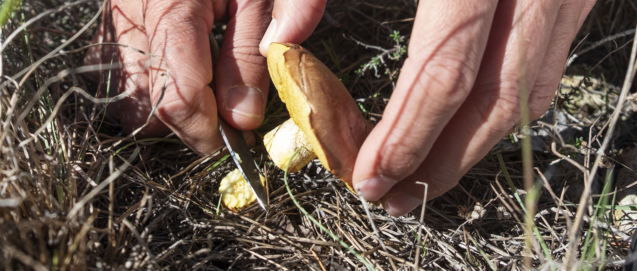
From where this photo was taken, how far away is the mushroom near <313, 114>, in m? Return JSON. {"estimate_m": 0.116}
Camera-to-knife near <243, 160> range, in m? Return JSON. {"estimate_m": 0.156}
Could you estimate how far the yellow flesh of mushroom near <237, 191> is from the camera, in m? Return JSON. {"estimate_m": 0.154}
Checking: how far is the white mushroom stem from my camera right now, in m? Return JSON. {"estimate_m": 0.145}
